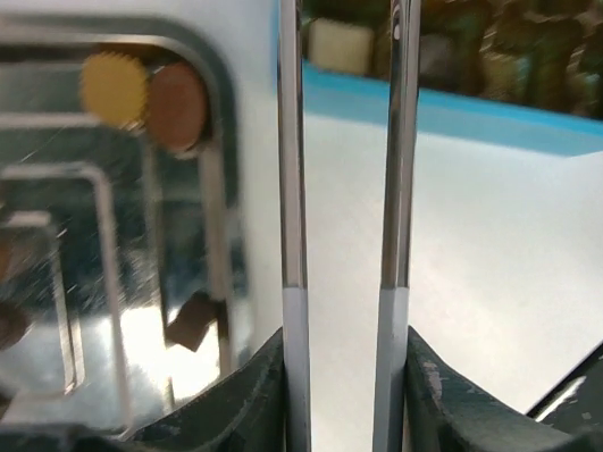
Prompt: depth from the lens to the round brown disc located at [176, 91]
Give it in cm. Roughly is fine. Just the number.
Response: 22

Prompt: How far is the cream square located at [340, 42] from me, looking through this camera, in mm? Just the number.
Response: 221

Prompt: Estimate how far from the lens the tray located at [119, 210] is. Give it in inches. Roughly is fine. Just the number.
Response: 9

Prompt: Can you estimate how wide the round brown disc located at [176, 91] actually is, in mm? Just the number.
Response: 25

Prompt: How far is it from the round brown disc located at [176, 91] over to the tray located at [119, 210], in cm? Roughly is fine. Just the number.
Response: 6

